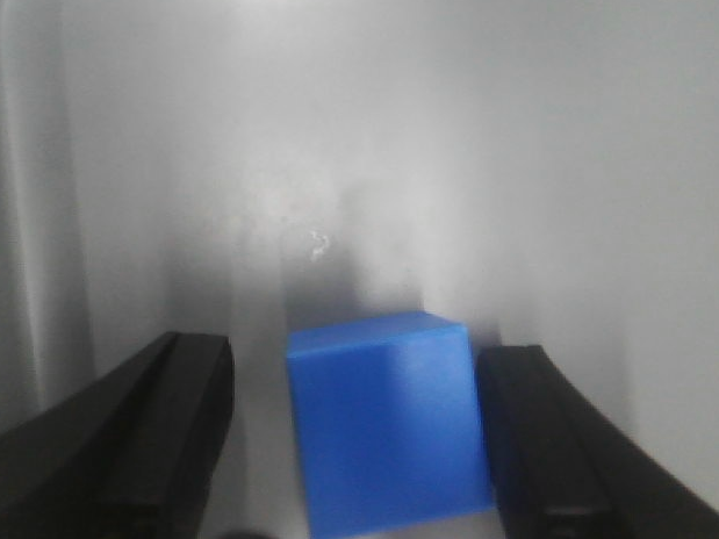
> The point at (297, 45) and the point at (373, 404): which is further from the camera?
The point at (297, 45)
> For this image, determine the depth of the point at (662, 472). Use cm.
Approx. 7.8 cm
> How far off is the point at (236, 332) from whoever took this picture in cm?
Approx. 14.0 cm
